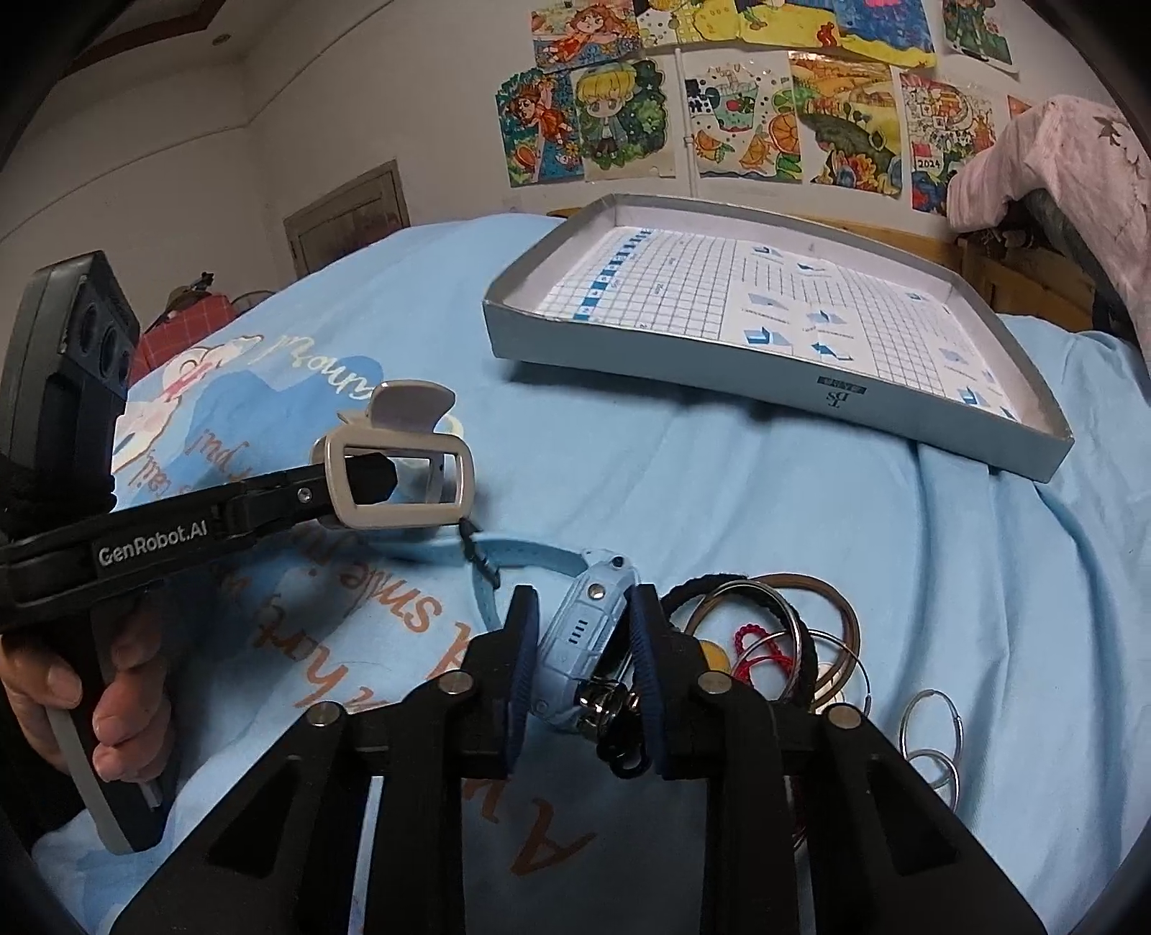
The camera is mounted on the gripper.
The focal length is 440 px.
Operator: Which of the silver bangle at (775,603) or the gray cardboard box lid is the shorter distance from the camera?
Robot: The silver bangle
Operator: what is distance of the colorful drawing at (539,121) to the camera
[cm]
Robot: 92.0 cm
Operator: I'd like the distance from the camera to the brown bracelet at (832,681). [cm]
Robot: 10.5 cm
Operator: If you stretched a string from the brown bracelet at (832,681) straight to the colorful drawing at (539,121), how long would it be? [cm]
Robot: 135.9 cm
